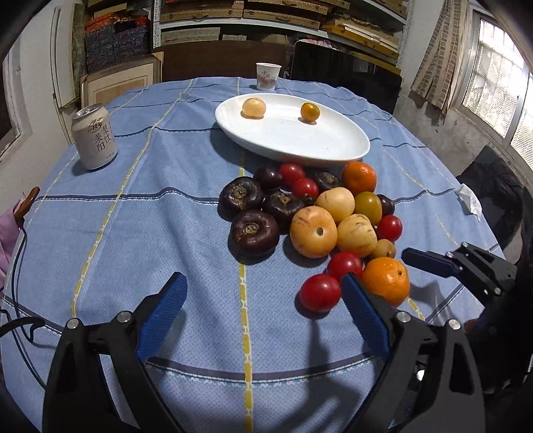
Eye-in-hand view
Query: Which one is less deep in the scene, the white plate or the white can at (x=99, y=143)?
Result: The white can
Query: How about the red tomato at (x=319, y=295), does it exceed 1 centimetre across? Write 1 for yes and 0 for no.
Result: 1
